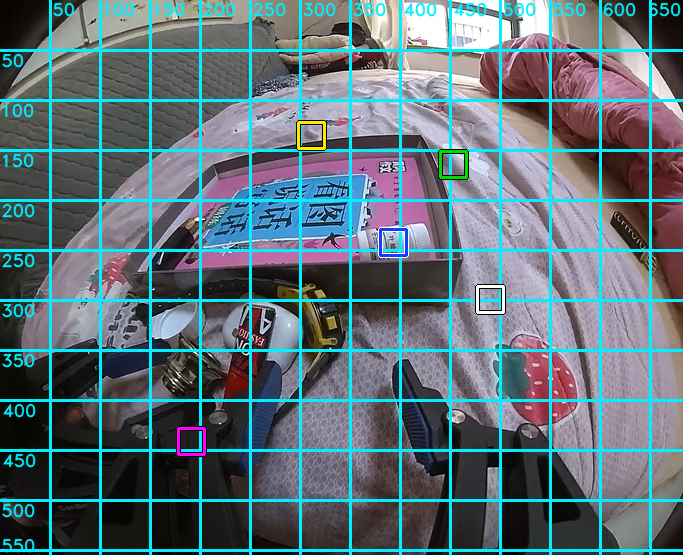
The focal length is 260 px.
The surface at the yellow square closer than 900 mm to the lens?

yes

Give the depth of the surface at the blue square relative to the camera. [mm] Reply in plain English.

Seen from the camera, the surface at the blue square lies at a depth of 156 mm.

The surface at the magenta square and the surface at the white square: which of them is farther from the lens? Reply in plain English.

Of the surface at the magenta square and the surface at the white square, the one sitting further away is the surface at the white square.

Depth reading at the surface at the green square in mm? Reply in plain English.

The z-distance from the camera to the surface at the green square is 255 mm.

